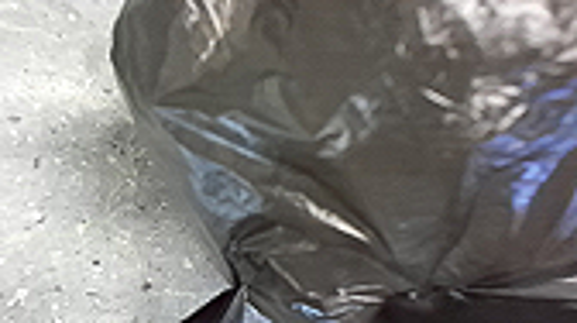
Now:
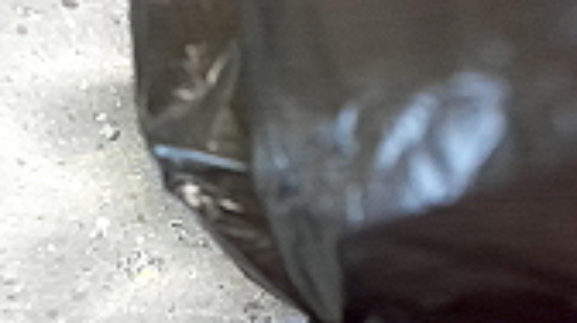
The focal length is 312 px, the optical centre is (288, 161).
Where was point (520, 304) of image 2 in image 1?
out of view
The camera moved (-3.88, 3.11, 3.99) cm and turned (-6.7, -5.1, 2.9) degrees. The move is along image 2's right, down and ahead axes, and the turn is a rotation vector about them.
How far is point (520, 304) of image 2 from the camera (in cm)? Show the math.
Match in image 1: out of view, so can't triangulate
Estimated depth ≈ 10.9 cm
